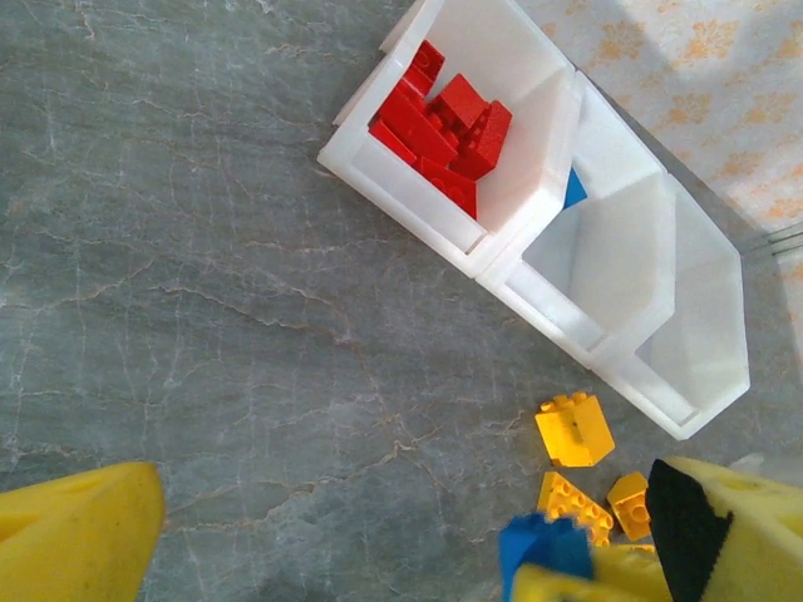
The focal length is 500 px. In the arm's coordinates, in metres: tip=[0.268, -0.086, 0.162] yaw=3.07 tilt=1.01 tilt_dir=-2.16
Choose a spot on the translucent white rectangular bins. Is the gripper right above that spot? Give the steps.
Translucent white rectangular bins: pixel (382, 193)
Where the gripper would land: (185, 491)
Gap right in the image ≈ 0.074 m
Gap up in the image ≈ 0.157 m
Image right, in the arm's axes = (cos(yaw), sin(yaw)) = (cos(3.07), sin(3.07)) = (-0.997, 0.072)
Image up, in the arm's axes = (-sin(yaw), cos(yaw)) = (-0.072, -0.997)
Move = gap right * image right + gap up * image up = 0.074 * (-0.997, 0.072) + 0.157 * (-0.072, -0.997) = (-0.085, -0.151) m
New position = tip + move = (0.268, -0.086) + (-0.085, -0.151) = (0.183, -0.237) m
Distance to move = sqrt((-0.085)^2 + (-0.151)^2) = 0.173 m
Lined up (within 0.02 m)? 0.173 >= 0.02, so no
